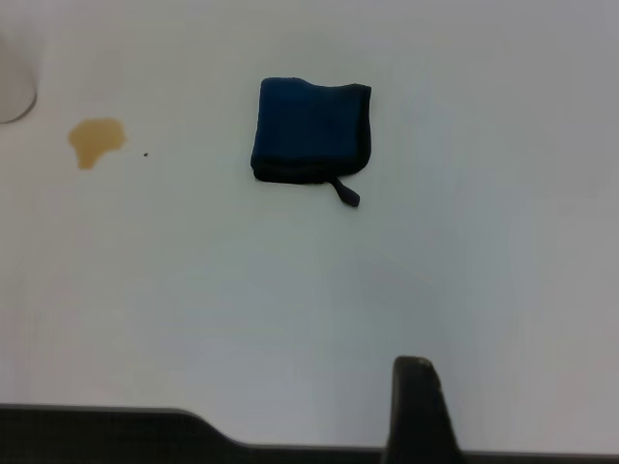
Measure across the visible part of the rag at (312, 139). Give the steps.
True span ≈ 11.2 cm
Edge pixels: (256, 132), (371, 147)
Span in the image = sqrt((371 - 256)^2 + (147 - 132)^2) = 116 px
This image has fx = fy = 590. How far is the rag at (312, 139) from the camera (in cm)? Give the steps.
Depth = focal length * true span / span in the image = 590 * 11.2 / 116 = 57.0 cm
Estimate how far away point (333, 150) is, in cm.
55.5
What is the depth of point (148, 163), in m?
0.57
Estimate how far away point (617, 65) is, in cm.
61.7
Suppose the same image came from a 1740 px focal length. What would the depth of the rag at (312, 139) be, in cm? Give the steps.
Depth = focal length * true span / span in the image = 1740 * 11.2 / 116 = 168.0 cm
